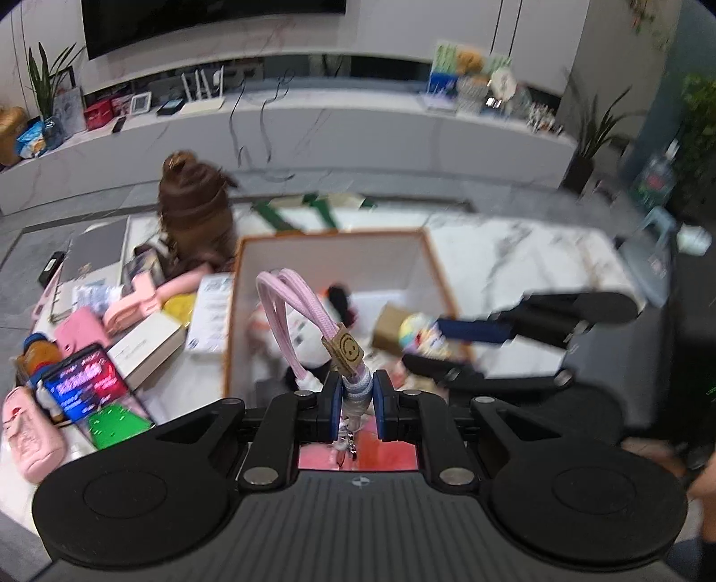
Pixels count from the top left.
Q: i need the depth for pixel (335, 254)
Give it in inches.
A: 15.5 in
Q: Pixel (227, 43) closer than 20 in to the lens? (Y/N)
A: N
Q: How much distance lies between pixel (390, 558) and the marble table seen at (514, 255), point to point in inches? (Use can't see it if it's out of view.)
A: 23.3 in
Q: Give a pixel on a lit screen, and its distance along the optical axis in inches. (Use can't see it if it's out of view.)
A: (87, 380), 7.9 in
Q: Point to the orange-rimmed white box. (Use can't see it if it's out of view.)
A: (429, 255)
